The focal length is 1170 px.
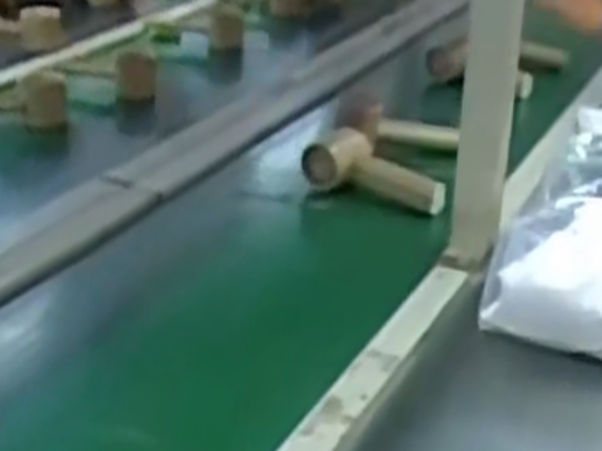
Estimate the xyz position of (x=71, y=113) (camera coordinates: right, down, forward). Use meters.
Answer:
(-0.262, -0.128, 1.333)

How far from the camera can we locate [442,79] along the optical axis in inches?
58.51

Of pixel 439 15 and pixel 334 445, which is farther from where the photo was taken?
pixel 439 15

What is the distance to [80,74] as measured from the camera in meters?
1.290

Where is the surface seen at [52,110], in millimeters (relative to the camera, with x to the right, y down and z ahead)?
(-281, -130, 1319)

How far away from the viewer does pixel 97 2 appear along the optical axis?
178.9 centimetres

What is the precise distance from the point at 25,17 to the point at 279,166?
442 mm

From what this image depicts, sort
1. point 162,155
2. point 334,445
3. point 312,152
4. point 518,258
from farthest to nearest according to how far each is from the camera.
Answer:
point 162,155
point 312,152
point 518,258
point 334,445

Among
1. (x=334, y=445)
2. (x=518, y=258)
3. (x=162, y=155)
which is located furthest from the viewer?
(x=162, y=155)

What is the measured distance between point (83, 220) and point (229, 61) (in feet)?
1.876

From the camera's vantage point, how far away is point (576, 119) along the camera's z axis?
1.398 meters

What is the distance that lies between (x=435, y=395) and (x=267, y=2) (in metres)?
1.011

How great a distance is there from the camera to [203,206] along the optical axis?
1.135 meters

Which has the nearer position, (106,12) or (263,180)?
(263,180)

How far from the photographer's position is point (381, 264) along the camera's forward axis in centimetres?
117.5

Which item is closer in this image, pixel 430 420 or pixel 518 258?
pixel 430 420

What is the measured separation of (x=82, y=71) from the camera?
1290 mm

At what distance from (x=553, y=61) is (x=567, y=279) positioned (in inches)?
29.17

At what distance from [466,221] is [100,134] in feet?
1.624

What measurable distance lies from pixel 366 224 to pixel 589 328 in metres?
0.303

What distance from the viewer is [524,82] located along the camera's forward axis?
4.891ft

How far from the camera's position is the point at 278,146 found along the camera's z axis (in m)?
1.270

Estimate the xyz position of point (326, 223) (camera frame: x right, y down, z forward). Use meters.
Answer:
(0.025, -0.002, 1.160)
